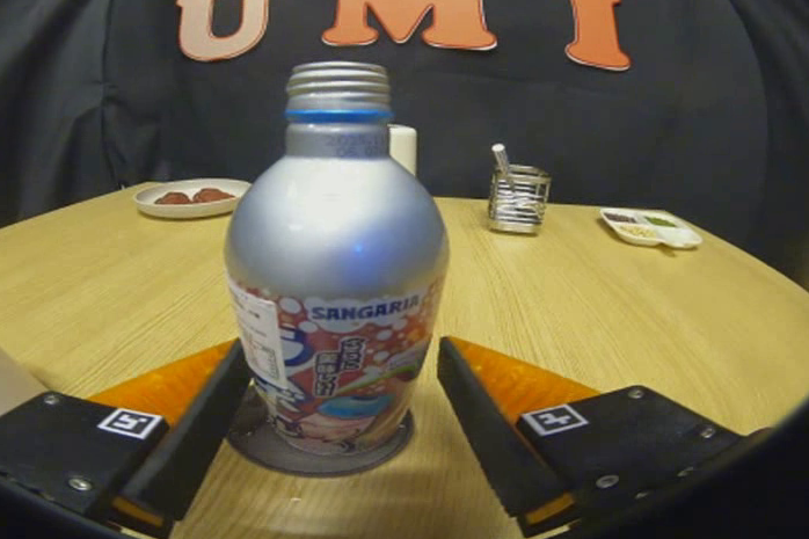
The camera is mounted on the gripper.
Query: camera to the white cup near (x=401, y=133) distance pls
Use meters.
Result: ~0.439 meters
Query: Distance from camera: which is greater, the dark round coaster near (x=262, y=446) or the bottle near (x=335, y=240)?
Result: the dark round coaster
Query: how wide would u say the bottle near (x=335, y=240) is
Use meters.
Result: ~0.053 meters
